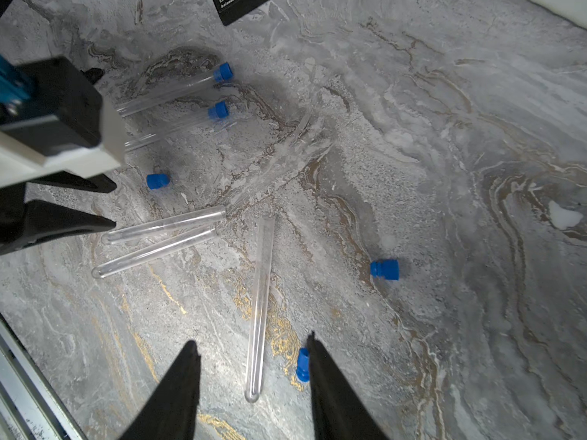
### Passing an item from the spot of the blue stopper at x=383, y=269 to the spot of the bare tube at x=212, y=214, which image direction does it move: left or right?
Left.

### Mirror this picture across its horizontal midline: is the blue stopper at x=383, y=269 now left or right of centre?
Right.

